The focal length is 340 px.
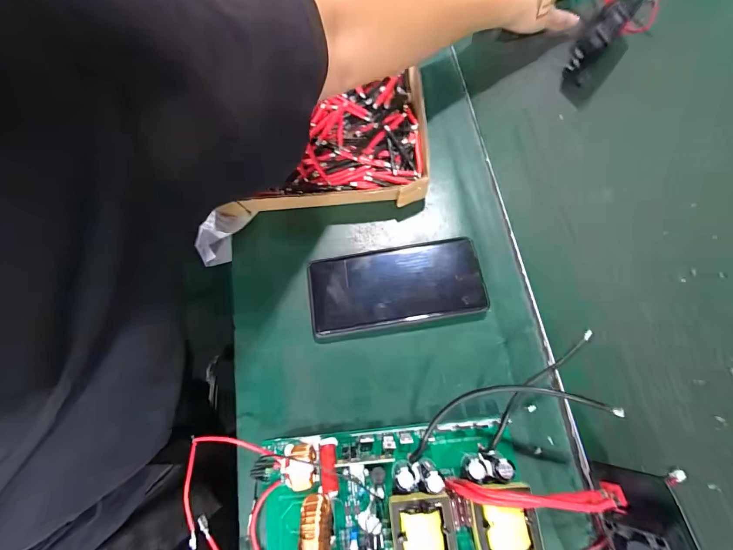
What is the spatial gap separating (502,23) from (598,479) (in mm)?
450

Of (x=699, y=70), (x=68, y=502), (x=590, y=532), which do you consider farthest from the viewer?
(x=699, y=70)

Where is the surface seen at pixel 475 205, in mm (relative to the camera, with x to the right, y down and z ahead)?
(116, -74, 357)

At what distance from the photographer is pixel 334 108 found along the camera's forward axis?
1.220 feet

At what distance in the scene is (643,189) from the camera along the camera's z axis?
1.215 feet

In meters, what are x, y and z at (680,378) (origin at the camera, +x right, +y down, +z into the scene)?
(0.286, 0.095, 0.305)

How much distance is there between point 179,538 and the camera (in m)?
0.359

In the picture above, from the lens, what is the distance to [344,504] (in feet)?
0.890

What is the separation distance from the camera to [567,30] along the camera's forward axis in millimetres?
444

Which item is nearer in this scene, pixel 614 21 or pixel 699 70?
pixel 614 21

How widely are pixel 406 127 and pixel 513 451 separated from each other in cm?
32.9

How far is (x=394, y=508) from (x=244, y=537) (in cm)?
12.5

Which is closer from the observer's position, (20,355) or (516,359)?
(20,355)

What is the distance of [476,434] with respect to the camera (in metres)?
0.283

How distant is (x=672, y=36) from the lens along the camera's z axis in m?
0.571

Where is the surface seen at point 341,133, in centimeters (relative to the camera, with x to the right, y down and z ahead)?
(-2.9, -16.0, 38.1)

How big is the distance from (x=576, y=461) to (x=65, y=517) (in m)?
0.446

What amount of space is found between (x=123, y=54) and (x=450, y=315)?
0.281 metres

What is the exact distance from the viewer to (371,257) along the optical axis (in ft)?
1.095

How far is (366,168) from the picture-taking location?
0.353 meters

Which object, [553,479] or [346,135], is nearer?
[553,479]

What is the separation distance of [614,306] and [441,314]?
0.186 metres

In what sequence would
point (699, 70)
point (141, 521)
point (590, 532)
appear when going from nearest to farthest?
point (590, 532)
point (141, 521)
point (699, 70)
